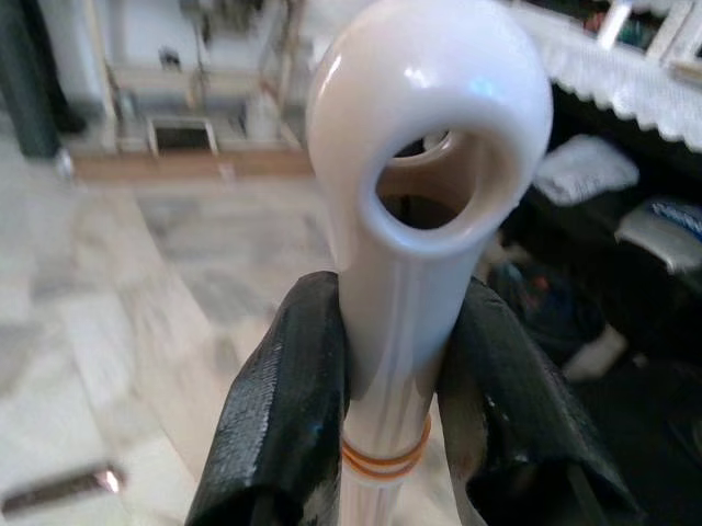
Need depth of the spot at pixel (127, 504) from the camera.
820mm

Work out how far the spot at pixel (371, 299) is from the camera's viewpoint.
68mm

If I'm looking through this camera, how far away is the spot at pixel (71, 421)?
912mm

Need the farther of the spot at pixel (476, 204) and the spot at pixel (27, 392) from the camera.
The spot at pixel (27, 392)

Give an estimate of the distance between the spot at pixel (76, 460) and the spot at pixel (371, 299).
1033mm

